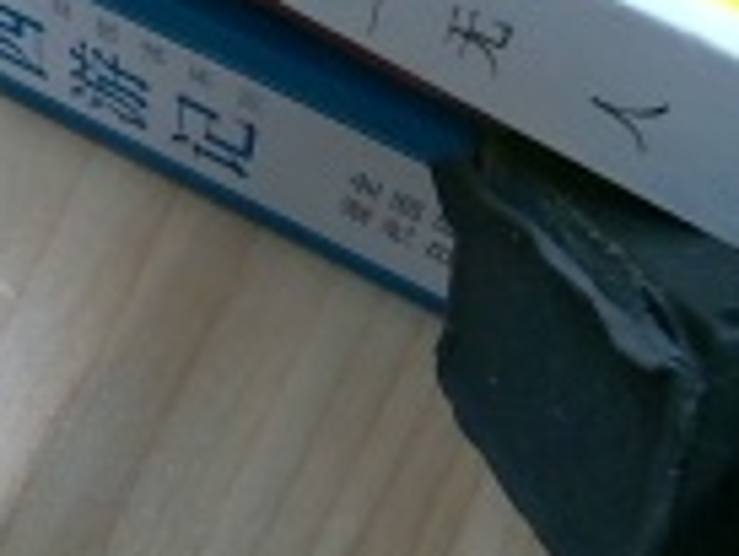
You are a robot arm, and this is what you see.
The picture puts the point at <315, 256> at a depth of 0.137 m.
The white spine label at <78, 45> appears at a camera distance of 0.125 m.
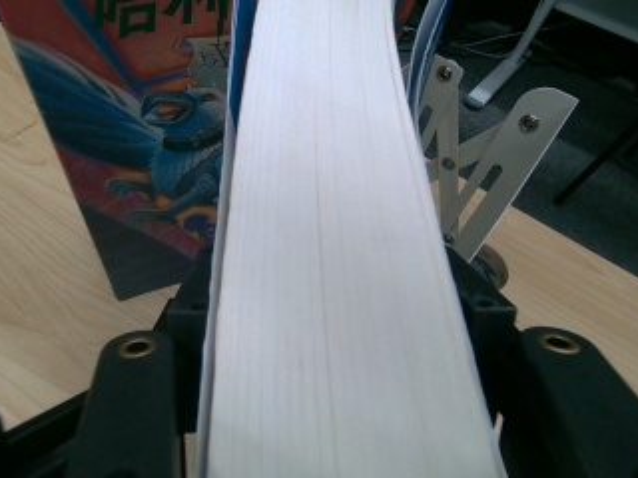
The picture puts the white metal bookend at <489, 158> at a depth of 0.268 m.
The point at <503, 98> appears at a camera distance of 1.646 m.
